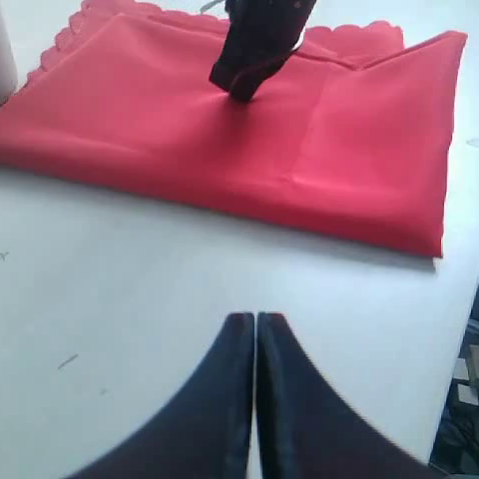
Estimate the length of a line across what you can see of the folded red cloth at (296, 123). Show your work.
Real size ~ 40.0 cm
Edge pixels: (24, 86), (449, 145)
Size in the image = sqrt((449 - 24)**2 + (145 - 86)**2) = 429 px
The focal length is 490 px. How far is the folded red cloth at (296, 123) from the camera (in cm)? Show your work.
Depth = focal length * real size / size in the image = 490 * 40.0 / 429 = 45.7 cm
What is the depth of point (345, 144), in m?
0.450
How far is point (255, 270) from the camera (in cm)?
36.6
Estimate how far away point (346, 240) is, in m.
0.391
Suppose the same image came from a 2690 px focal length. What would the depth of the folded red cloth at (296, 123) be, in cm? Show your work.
Depth = focal length * real size / size in the image = 2690 * 40.0 / 429 = 250.8 cm
